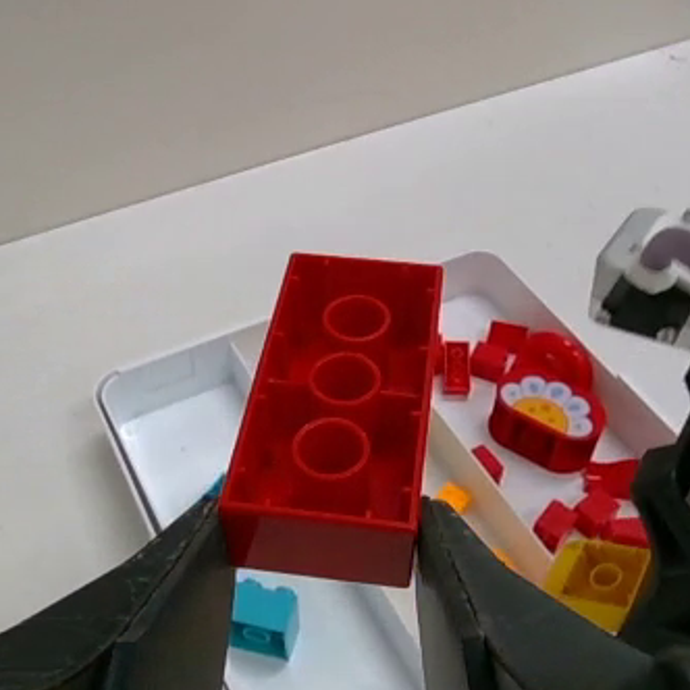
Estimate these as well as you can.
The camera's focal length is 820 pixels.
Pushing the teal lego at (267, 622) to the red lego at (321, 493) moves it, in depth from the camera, closer
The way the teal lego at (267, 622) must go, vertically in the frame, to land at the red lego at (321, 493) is up.
